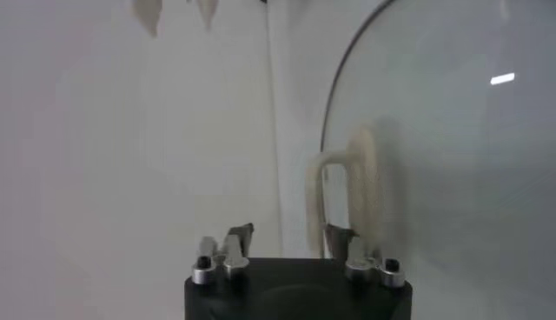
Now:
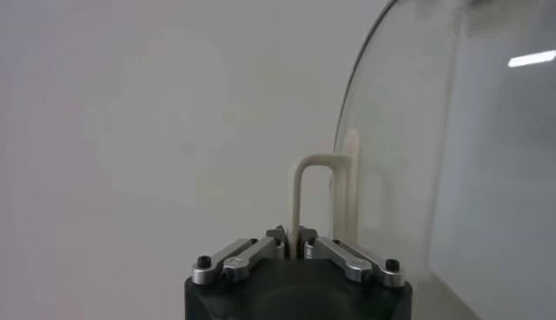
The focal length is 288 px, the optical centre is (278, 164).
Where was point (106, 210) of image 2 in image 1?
out of view
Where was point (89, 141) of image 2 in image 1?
out of view
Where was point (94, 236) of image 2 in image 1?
out of view
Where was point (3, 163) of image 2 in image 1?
out of view
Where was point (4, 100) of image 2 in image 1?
out of view
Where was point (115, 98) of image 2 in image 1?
out of view
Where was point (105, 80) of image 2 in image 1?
out of view
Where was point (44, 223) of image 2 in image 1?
out of view
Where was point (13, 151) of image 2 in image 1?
out of view
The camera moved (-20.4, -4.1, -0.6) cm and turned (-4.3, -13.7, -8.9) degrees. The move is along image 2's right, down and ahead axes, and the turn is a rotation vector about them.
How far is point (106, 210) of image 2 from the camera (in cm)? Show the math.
In image 1: out of view, so can't triangulate
Depth ~ 57.0 cm
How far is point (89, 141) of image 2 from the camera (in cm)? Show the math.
In image 1: out of view, so can't triangulate
Depth ~ 57.0 cm
